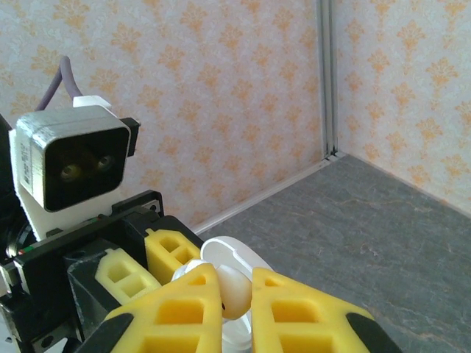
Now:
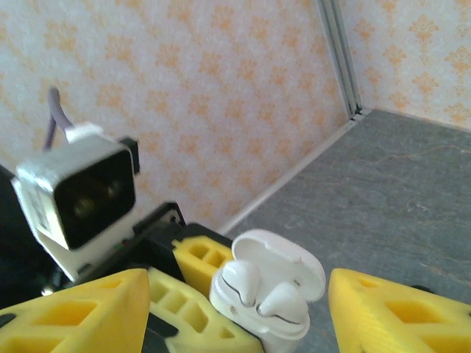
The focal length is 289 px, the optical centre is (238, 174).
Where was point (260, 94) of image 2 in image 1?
[248, 115]
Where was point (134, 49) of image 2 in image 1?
[140, 43]
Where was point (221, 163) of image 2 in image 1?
[196, 171]
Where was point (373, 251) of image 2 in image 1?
[322, 284]
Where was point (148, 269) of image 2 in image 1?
moved
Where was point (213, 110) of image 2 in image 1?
[201, 119]
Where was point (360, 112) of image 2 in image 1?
[335, 154]
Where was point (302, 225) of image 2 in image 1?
[262, 247]
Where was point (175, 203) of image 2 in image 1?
[159, 193]
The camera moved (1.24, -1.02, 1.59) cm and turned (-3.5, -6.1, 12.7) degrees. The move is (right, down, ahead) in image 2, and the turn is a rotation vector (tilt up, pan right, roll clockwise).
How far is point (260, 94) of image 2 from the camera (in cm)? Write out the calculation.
In image 1: (248, 115)
Lens distortion: small
Without the rotation = (248, 115) rotated by (3.5, 6.1, -12.7) degrees = (264, 92)
Parallax in x = 264 - 260 = 4 px, too small to triangulate
Depth by eye ≈ 72.5 cm
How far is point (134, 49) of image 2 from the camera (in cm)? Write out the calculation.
In image 1: (140, 43)
Lens distortion: small
Without the rotation = (140, 43) rotated by (3.5, 6.1, -12.7) degrees = (143, 48)
Parallax in x = 143 - 134 = 9 px, too small to triangulate
Depth by eye ≈ 55.3 cm
